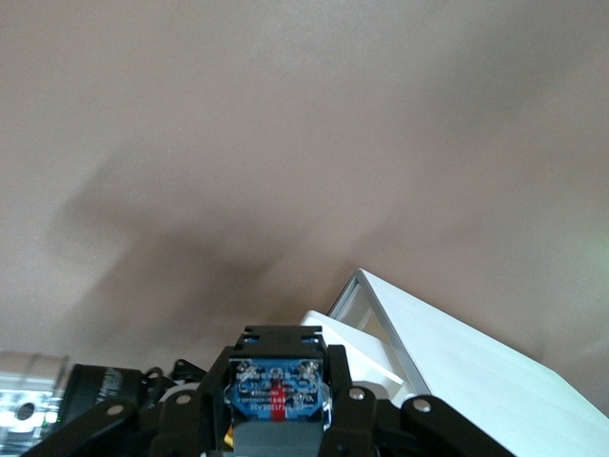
Prompt: From the camera's point of view, how much farther is point (584, 347) than point (52, 344)? Answer in cm. Return JSON.
Response: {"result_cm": 7.7}

Prompt: From the camera's point of view, how much farther is point (187, 305) than point (328, 57)? Answer in cm. Return JSON.
Response: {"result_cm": 7.5}

Prompt: Figure out whether point (478, 126) or point (456, 299) is nearer the camera. Return JSON.
Response: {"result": "point (478, 126)"}

Prompt: Calculate the distance from point (478, 126) to point (328, 57). Answer in cm. Return JSON.
Response: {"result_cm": 19.8}

Prompt: How far from point (584, 347) is point (52, 344)? Answer in cm. Return JSON.
Response: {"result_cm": 76.6}

Prompt: What's the z-distance of point (510, 109) from the camera? Answer in cm. Return JSON.
Response: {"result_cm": 44.1}

